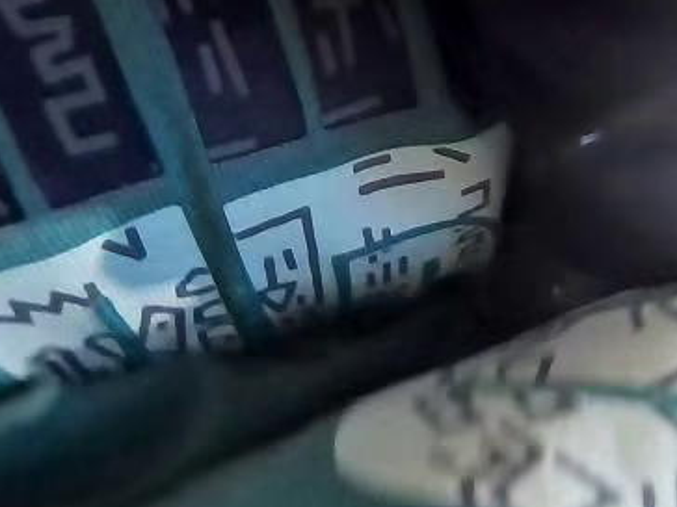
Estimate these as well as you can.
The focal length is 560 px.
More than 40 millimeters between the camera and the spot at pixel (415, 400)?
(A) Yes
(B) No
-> A
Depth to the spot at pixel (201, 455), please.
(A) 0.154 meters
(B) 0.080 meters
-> B
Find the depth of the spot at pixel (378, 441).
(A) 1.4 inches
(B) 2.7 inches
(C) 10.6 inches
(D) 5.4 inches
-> B
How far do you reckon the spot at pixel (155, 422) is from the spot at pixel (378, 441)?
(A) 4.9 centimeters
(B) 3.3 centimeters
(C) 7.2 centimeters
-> B
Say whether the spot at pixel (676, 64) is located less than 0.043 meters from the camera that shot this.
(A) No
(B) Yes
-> A
